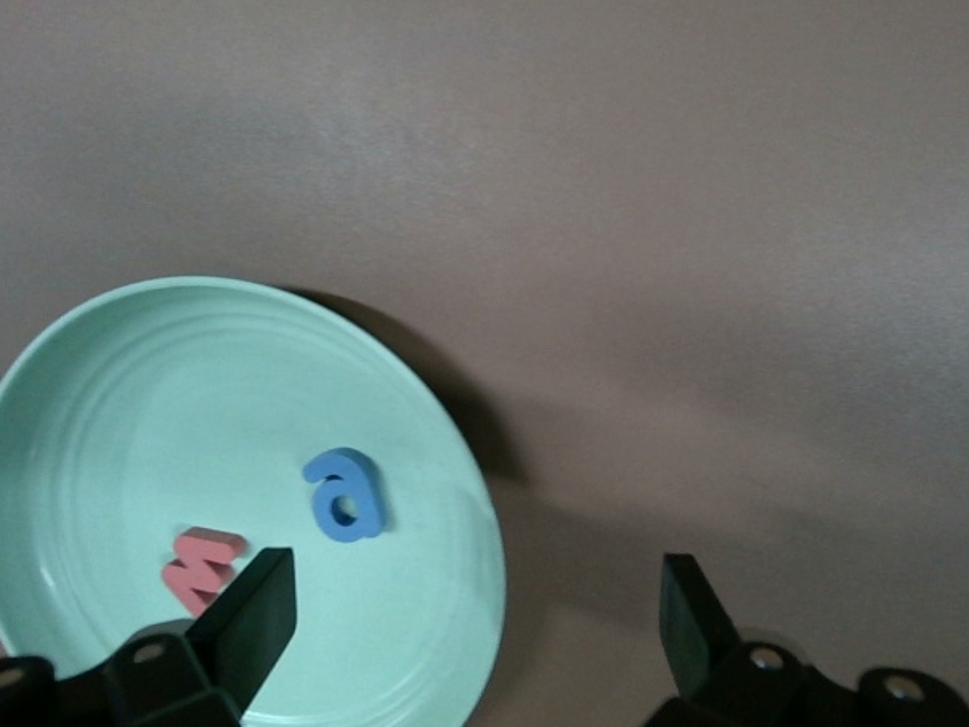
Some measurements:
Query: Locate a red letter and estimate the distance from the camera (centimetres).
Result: (202,564), 23.4 cm
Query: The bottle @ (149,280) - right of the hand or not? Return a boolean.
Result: This image doesn't seem to have a bottle in it.
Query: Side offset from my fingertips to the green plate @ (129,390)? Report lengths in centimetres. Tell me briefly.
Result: Something like 13.7 cm left.
